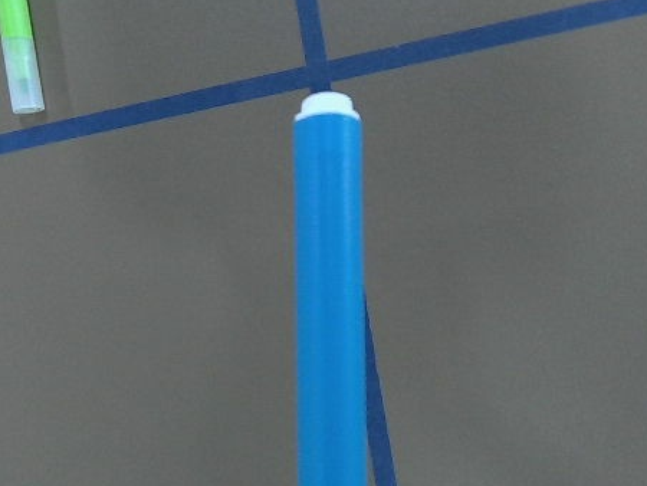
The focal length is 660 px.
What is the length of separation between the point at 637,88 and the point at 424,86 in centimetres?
9.1

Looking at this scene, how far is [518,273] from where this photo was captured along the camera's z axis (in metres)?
0.309

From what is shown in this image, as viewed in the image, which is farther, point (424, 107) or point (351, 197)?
point (424, 107)

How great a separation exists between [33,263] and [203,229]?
0.304 ft

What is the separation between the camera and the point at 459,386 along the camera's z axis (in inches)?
12.39

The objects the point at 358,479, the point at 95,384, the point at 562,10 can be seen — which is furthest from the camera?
the point at 95,384

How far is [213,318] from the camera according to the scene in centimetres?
32.5

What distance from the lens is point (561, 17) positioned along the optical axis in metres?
0.300

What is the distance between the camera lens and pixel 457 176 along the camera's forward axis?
309mm

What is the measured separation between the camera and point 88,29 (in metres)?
0.322

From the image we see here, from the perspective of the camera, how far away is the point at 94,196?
327 mm

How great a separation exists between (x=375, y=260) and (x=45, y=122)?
0.591 ft

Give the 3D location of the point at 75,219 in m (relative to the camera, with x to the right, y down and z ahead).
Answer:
(-0.126, -0.012, 0.329)

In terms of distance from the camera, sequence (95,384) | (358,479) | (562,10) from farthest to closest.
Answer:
(95,384), (562,10), (358,479)

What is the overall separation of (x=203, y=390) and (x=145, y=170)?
0.113m

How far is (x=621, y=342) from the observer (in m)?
0.307

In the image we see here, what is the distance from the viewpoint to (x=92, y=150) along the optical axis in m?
0.326

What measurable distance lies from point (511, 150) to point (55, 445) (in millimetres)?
270

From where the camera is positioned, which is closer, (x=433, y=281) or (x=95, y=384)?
(x=433, y=281)

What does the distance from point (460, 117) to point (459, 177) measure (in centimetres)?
2.7

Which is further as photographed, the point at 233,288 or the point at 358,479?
the point at 233,288

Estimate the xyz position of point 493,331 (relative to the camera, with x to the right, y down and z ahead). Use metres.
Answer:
(0.078, 0.041, 0.312)

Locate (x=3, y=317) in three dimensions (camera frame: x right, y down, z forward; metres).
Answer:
(-0.167, 0.039, 0.336)
